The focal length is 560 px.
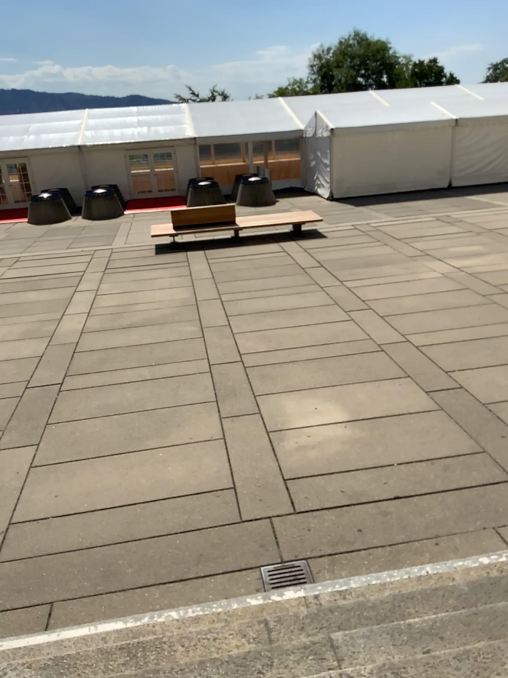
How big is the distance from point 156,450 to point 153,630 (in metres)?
2.12

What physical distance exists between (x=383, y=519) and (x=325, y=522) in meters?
0.41

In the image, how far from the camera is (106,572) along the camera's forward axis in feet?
11.9

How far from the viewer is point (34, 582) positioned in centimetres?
354

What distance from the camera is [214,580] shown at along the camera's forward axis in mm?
3516

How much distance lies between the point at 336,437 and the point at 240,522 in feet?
4.31

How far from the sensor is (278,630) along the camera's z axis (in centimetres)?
274

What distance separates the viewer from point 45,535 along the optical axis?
13.0 feet

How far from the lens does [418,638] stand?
8.03 ft

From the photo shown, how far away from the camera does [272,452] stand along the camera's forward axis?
476 centimetres

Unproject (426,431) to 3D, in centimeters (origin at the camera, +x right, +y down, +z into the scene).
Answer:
(149, 86, 480)

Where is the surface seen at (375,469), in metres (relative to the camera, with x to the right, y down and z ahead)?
(0.98, 1.09, 4.44)

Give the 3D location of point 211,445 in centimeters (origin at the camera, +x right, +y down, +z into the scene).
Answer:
(-37, 101, 497)

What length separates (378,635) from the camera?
2.55m

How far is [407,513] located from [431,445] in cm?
87

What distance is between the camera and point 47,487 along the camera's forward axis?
4.51 metres
